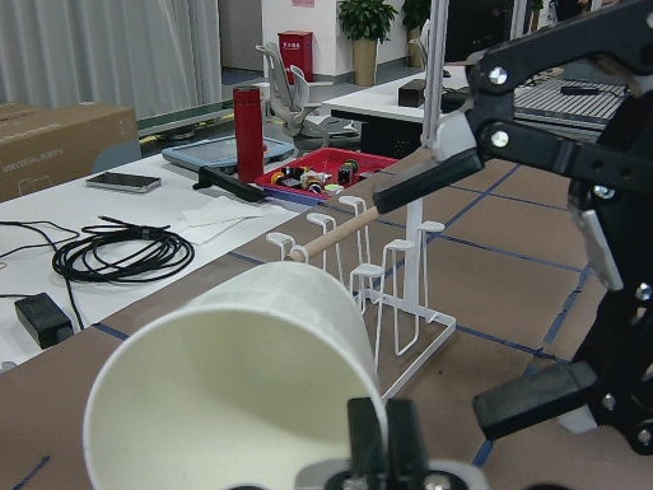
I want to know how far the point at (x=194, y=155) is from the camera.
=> 151.9 centimeters
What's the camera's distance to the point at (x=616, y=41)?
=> 17.2 centimeters
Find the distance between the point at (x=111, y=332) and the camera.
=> 72.0 centimeters
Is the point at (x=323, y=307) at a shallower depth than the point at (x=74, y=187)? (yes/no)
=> yes
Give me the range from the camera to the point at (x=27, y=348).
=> 82.2 centimeters
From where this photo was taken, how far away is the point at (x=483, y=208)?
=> 108.4 centimeters
